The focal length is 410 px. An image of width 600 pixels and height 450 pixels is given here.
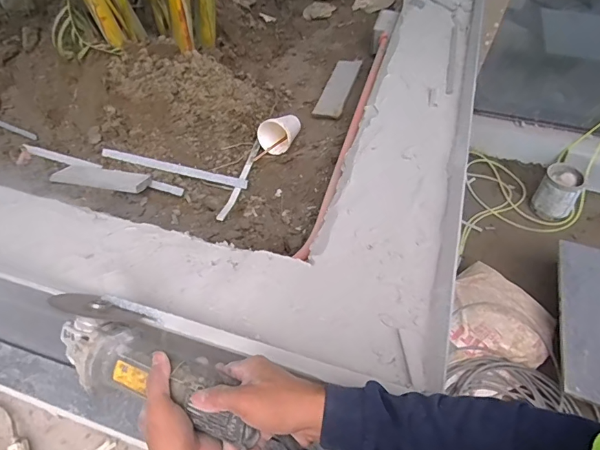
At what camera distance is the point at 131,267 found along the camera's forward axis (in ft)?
1.95

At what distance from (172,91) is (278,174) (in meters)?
0.31

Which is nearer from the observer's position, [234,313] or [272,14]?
[234,313]

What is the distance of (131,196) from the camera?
0.86 meters

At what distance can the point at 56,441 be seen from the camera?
840 millimetres

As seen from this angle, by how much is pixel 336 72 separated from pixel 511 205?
1297 millimetres

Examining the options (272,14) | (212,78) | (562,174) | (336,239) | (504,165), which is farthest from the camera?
(504,165)

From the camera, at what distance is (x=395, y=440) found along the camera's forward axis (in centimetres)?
34.6

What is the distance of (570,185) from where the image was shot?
185.2 cm

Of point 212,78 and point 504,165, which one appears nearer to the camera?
point 212,78

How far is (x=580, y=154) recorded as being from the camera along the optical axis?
201.9 centimetres

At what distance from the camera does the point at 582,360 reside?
1263 mm

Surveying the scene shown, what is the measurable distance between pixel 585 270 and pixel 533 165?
86.0cm

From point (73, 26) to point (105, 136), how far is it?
9.74 inches

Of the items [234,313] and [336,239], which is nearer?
[234,313]

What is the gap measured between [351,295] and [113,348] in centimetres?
29.8

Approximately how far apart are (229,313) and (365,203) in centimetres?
28.0

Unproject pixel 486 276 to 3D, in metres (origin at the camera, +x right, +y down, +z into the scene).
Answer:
(0.703, 0.195, 1.547)

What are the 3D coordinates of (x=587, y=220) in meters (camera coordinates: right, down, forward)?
(1.322, -0.022, 1.900)

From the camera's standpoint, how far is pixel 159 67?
953 millimetres

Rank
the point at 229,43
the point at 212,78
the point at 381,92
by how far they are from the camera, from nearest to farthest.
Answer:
the point at 381,92
the point at 212,78
the point at 229,43

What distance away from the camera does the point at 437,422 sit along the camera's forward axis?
35.2 cm

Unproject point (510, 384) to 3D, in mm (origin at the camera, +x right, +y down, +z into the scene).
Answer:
(719, 545, 1396)
